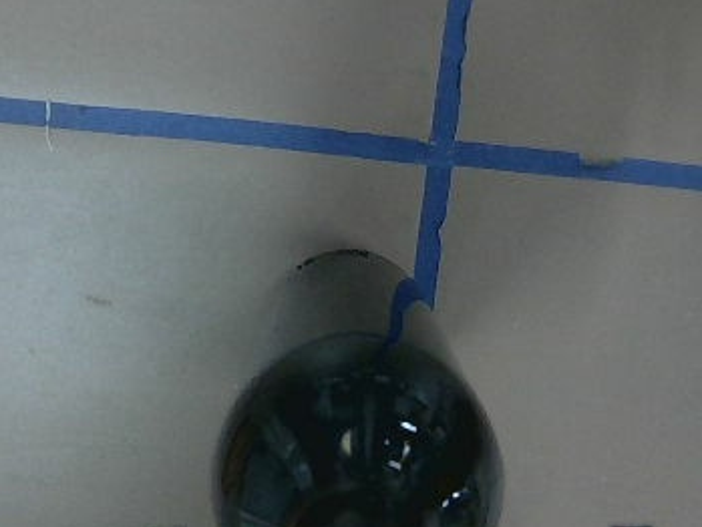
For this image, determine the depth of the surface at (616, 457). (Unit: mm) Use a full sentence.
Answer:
The estimated depth of the surface at (616, 457) from the camera is 391mm.
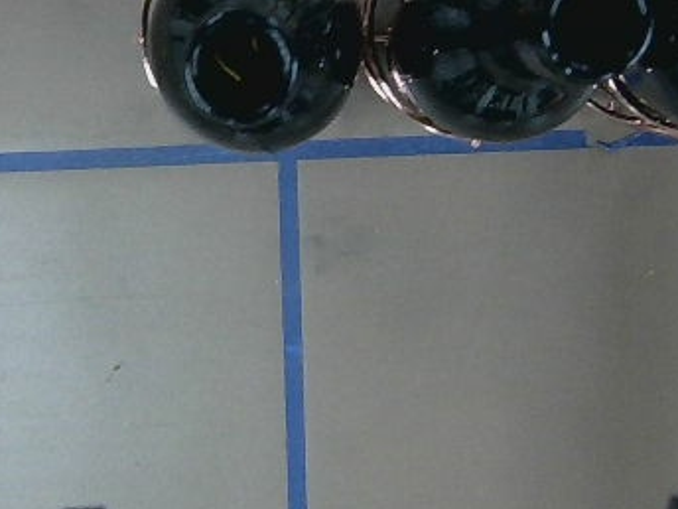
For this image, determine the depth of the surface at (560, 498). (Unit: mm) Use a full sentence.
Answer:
The estimated depth of the surface at (560, 498) from the camera is 502mm.
